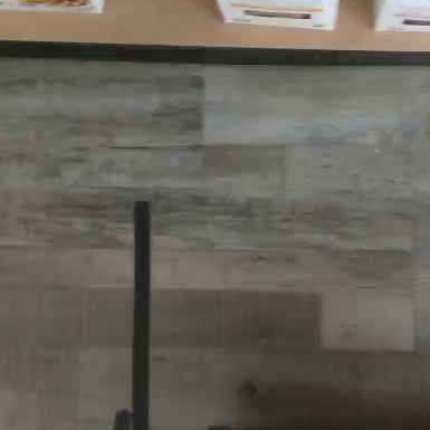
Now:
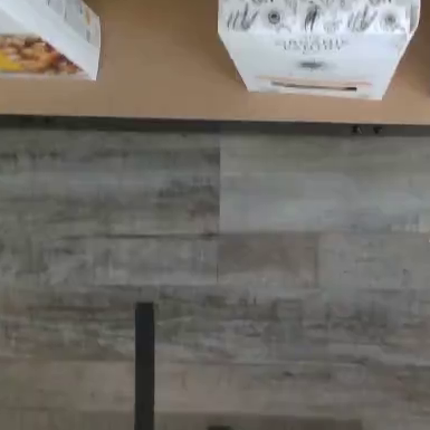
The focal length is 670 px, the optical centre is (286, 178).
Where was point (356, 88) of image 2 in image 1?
[310, 16]
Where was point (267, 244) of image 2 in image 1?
[242, 153]
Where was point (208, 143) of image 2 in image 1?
[193, 71]
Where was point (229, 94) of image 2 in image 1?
[209, 25]
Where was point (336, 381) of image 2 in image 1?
[298, 263]
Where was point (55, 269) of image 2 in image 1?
[67, 175]
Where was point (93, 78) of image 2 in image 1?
[99, 11]
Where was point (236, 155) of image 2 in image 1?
[217, 82]
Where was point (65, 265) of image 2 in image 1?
[75, 171]
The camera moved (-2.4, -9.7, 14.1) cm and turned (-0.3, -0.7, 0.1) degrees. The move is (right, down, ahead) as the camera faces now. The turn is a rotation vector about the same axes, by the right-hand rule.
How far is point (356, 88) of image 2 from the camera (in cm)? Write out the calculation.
Same point in image 1: (310, 16)
Lens distortion: small
Without the rotation = (310, 16) rotated by (0.3, 0.7, -0.1) degrees = (318, 12)
Shift in y = 12 − 88 = -76 px
Pixels from centre = 12 − 178 = -166 px
Depth = (focal length × move down − pixels from centre × move ahead) ÷ shift = (670 × (-9.7) − (-166) × 14.1) ÷ (-76) = (-6499 − (-2340.6)) ÷ (-76) = -4158.4 ÷ (-76) = 54.7 cm
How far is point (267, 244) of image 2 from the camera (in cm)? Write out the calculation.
Same point in image 1: (242, 153)
Lens distortion: small
Without the rotation = (242, 153) rotated by (0.3, 0.7, -0.1) degrees = (250, 150)
Shift in y = 150 − 244 = -94 px
Pixels from centre = 150 − 178 = -28 px
Depth = (focal length × move down − pixels from centre × move ahead) ÷ shift = (670 × (-9.7) − (-28) × 14.1) ÷ (-94) = (-6499 − (-394.8)) ÷ (-94) = -6104.2 ÷ (-94) = 64.9 cm
